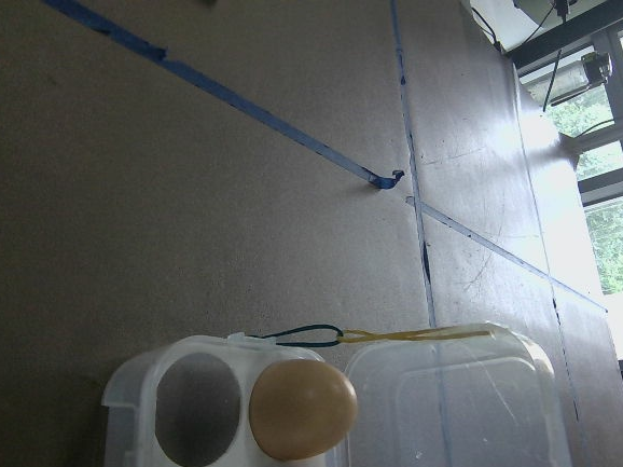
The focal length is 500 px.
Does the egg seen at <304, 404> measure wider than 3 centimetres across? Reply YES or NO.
YES
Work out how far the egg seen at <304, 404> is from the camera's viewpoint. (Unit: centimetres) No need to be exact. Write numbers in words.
twenty-one centimetres
